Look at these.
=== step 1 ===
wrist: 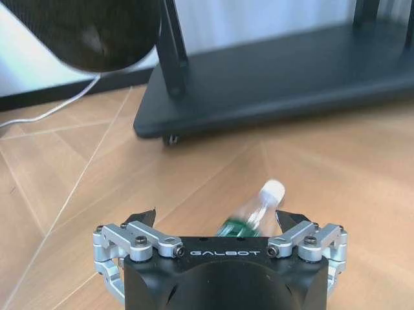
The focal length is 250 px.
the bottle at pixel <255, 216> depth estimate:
13 in
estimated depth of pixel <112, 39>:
12 in
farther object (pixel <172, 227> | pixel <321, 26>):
pixel <321, 26>
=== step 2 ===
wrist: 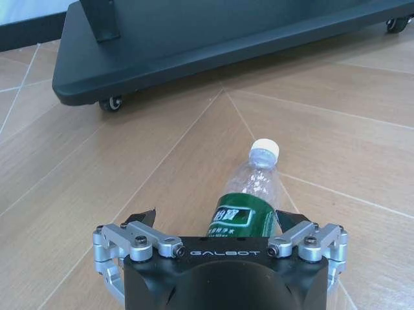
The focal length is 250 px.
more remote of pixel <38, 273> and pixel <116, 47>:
pixel <116, 47>
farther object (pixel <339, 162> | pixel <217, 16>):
pixel <217, 16>
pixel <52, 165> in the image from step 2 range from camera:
15 in
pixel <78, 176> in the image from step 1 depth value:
22 in
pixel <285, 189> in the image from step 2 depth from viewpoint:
12 in
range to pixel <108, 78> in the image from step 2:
14 in
